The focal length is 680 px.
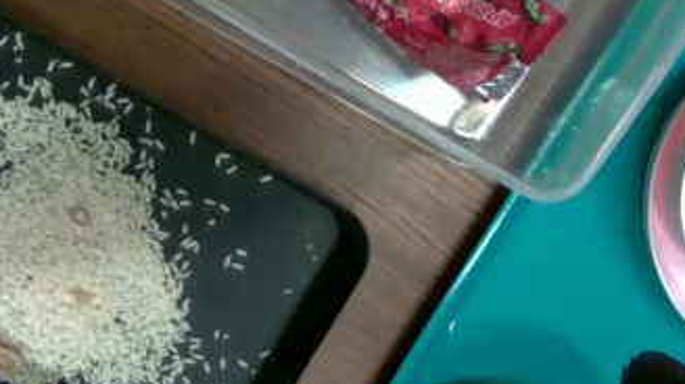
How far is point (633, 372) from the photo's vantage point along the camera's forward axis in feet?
0.33

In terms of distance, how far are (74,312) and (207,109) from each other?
0.418 ft

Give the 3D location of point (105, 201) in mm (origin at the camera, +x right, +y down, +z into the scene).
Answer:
(-123, 5, 345)

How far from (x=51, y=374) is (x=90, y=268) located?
0.06 metres

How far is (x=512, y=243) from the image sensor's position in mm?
378

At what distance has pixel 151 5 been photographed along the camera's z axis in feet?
1.10

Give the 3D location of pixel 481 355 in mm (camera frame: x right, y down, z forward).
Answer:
(76, 90, 387)

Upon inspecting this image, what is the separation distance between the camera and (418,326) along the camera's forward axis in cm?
38.4

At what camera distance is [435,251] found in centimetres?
37.8

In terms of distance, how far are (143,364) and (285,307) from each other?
0.08m

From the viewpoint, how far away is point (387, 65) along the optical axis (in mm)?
353

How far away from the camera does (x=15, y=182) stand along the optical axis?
33.8 cm

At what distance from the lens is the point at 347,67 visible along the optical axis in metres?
0.35

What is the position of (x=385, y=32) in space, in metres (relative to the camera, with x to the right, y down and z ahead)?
(0.020, -0.075, 0.316)

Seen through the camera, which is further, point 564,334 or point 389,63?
point 564,334

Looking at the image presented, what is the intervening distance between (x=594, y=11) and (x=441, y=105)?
0.311 feet

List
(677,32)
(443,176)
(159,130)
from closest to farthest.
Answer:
(677,32)
(159,130)
(443,176)

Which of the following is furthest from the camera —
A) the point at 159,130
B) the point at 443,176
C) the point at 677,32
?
the point at 443,176

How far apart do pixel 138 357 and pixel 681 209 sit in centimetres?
28.7

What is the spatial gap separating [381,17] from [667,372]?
24.9 cm

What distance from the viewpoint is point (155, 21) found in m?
0.34

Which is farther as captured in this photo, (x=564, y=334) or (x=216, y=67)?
(x=564, y=334)

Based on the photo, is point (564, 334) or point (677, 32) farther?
point (564, 334)
